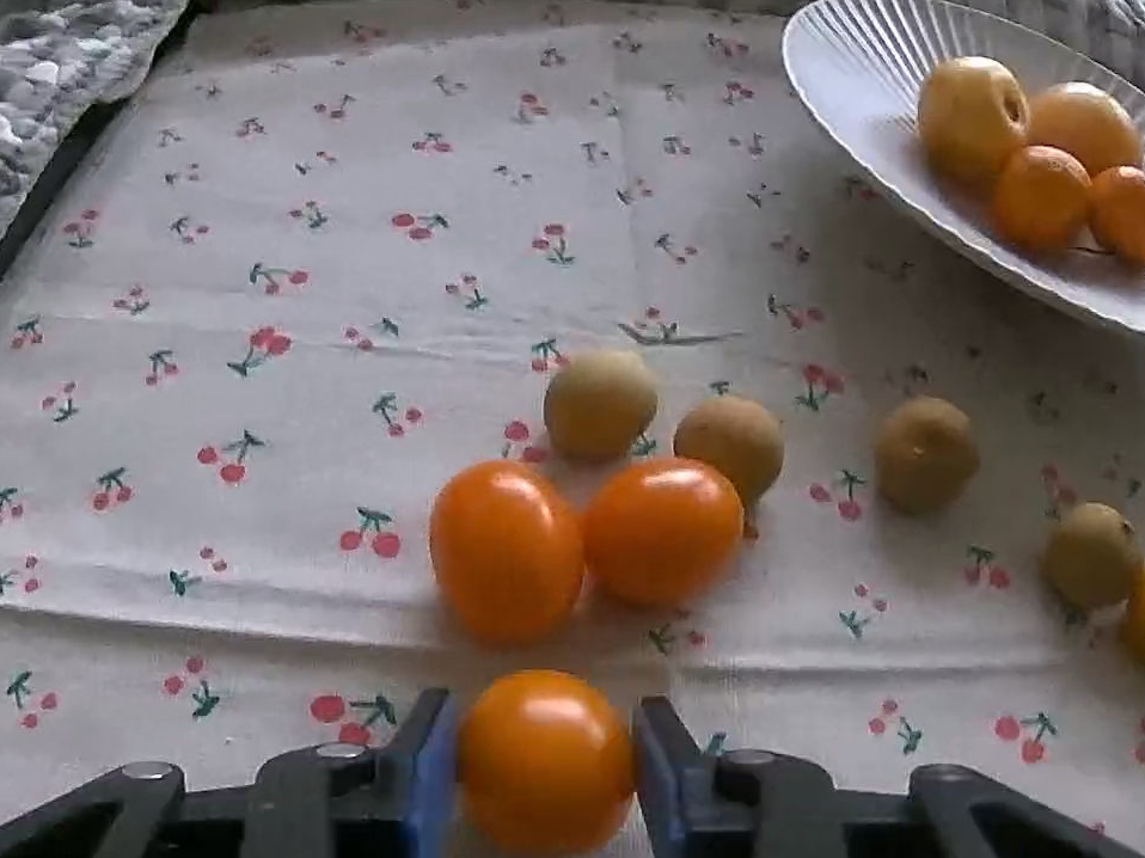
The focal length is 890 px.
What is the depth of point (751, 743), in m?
0.181
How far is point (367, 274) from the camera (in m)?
0.251
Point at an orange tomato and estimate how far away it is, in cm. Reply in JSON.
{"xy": [507, 541], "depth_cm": 17.4}
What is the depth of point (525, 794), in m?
0.136
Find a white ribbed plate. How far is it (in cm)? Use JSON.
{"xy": [858, 56], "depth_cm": 29.4}
